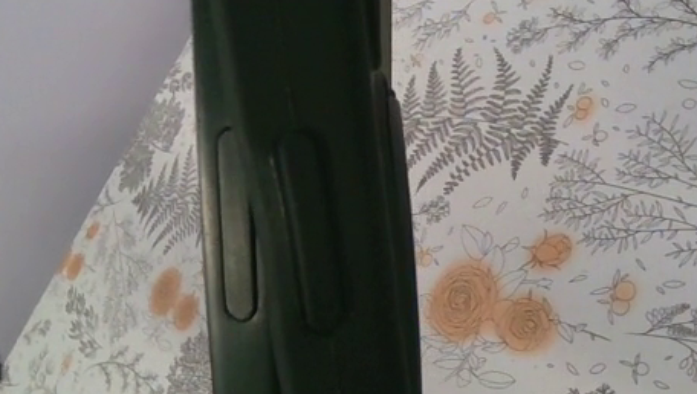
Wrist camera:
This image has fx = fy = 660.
Prompt: what is distance of the point at <433, 150> to the camera
Roughly is fine.
Response: Somewhere near 41cm.

Prompt: Okay, the point at <31, 46> versus the point at <463, 365>: which one's closer to the camera?
Response: The point at <463, 365> sits closer.

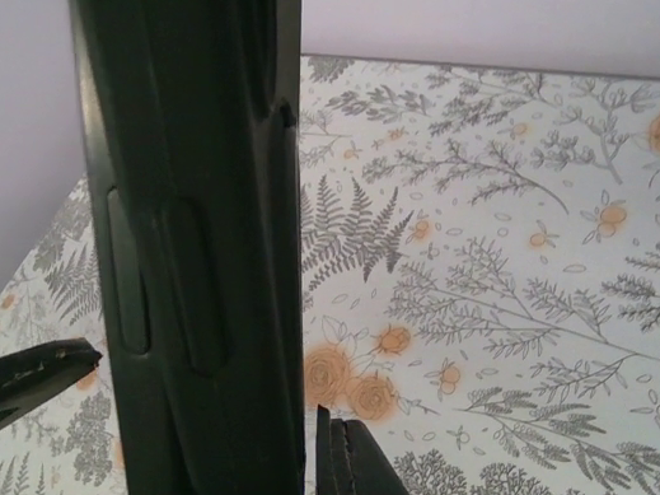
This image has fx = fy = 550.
Prompt: what is distance of the point at <342, 55> to the camera
Roughly is fine.
Response: Somewhere near 53cm.

Prompt: Okay, the point at <537, 432> versus the point at <402, 242>: which one's closer to the camera?
Response: The point at <537, 432> sits closer.

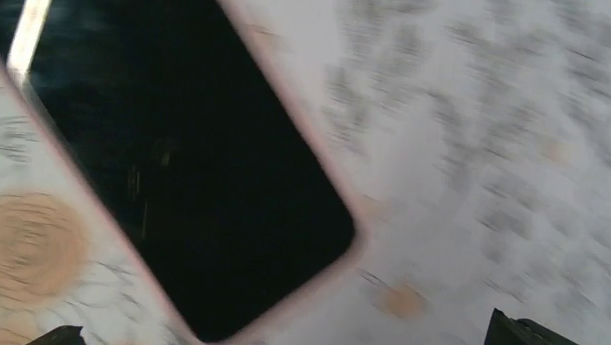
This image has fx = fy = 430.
Prompt: what is distance of the point at <200, 56> to the camera
Roughly is fine.
Response: Somewhere near 15cm.

Prompt: Okay, the point at <541, 308> versus the point at <304, 56>: which one's closer to the camera?
Response: The point at <304, 56> sits closer.

